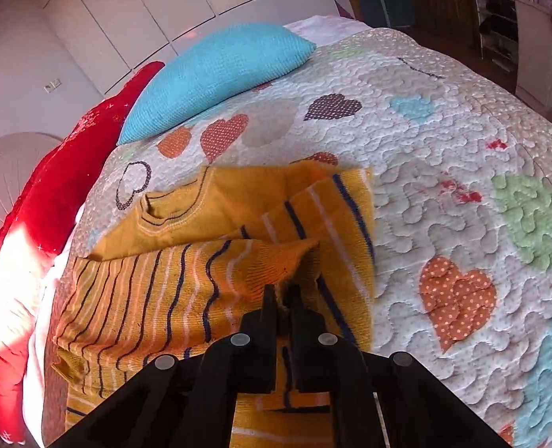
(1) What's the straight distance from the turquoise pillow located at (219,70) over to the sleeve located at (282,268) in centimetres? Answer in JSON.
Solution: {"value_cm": 38.4}
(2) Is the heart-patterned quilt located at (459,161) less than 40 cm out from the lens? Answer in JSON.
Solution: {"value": true}
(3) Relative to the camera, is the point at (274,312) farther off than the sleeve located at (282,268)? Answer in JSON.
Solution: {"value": false}
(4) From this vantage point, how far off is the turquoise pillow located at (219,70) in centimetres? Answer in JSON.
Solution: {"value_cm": 35.9}
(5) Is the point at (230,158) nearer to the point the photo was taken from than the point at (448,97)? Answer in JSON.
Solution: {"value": false}
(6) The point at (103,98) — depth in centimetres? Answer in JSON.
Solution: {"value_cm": 162.6}
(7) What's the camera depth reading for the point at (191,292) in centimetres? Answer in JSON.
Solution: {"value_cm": 17.1}
